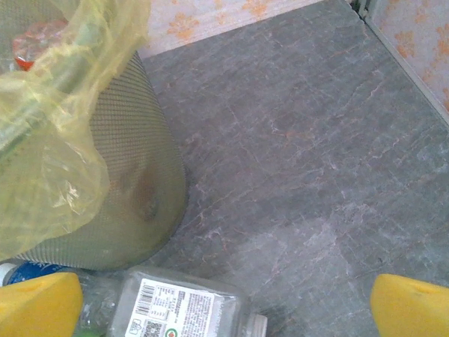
Prompt: Shove the white-labelled bottle near (178,315) away from the blue-labelled bottle near (13,273): does it go right or left in this picture?
A. right
B. left
Response: A.

Prompt: If x increases rightward in the image, is the image x of the blue-labelled bottle near (13,273) minus the image x of the white-labelled bottle near (178,315) negative or positive?
A. positive
B. negative
Response: B.

